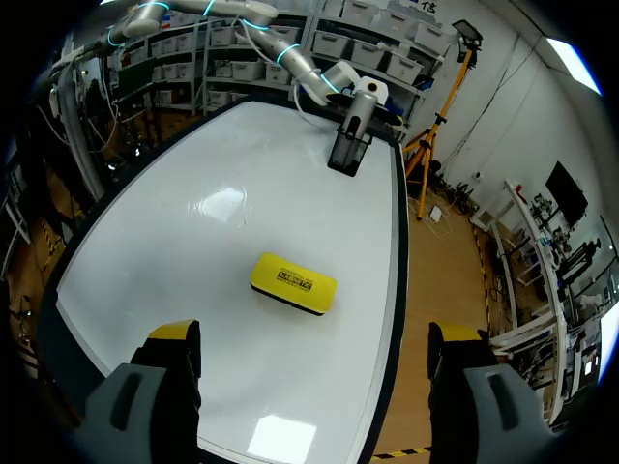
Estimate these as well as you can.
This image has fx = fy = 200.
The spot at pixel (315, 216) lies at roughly 36.4 centimeters from the camera.
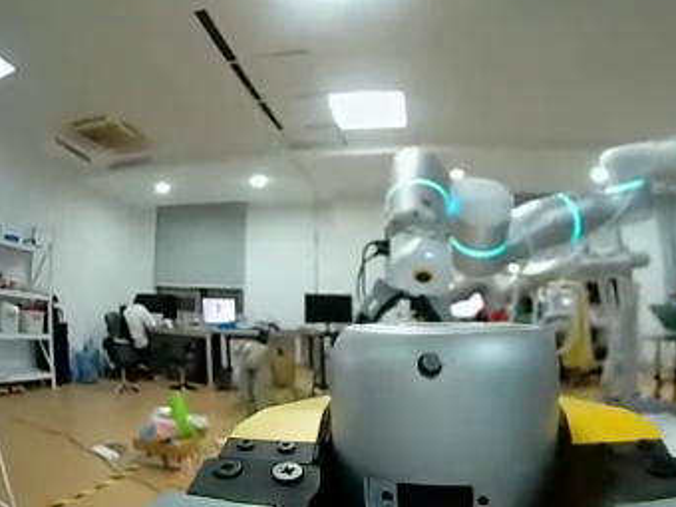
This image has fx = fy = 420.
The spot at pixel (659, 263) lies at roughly 416.2 centimeters from the camera.
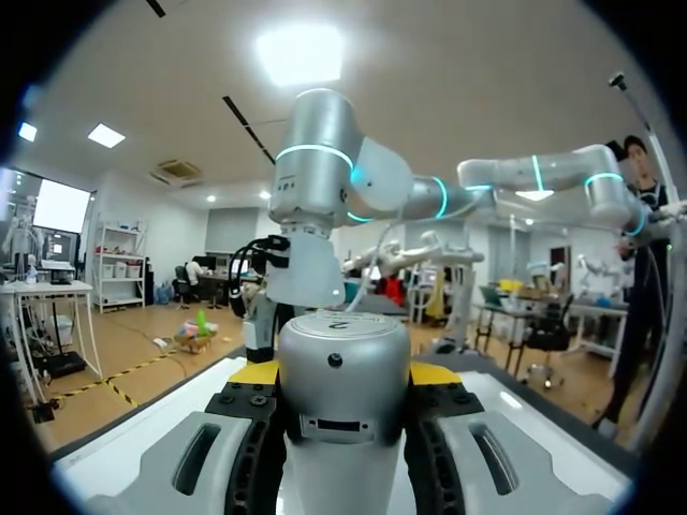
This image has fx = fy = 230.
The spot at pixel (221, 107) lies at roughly 172.9 centimeters from the camera.
